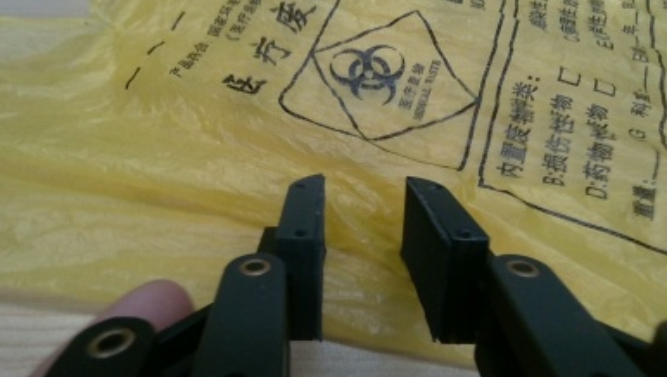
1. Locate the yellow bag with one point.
x=180, y=153
